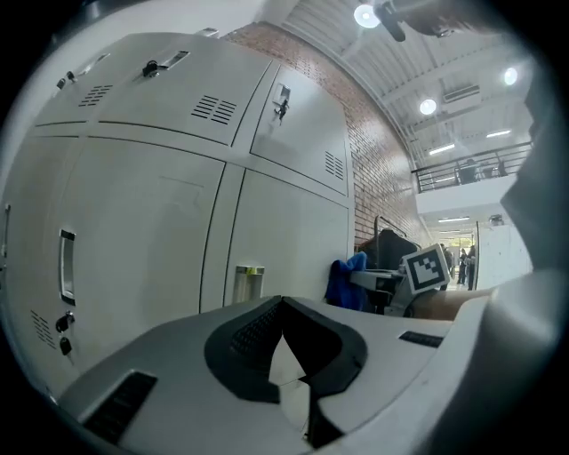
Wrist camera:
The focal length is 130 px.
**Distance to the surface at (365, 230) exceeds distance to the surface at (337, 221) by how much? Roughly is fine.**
Roughly 856 mm farther from the camera.

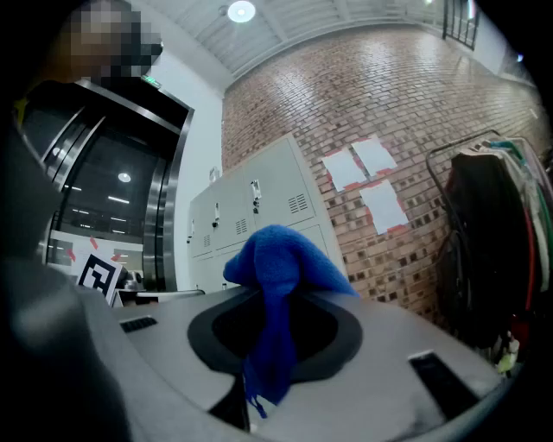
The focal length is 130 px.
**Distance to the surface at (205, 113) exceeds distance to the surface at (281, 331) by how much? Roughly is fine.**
Roughly 1448 mm farther from the camera.

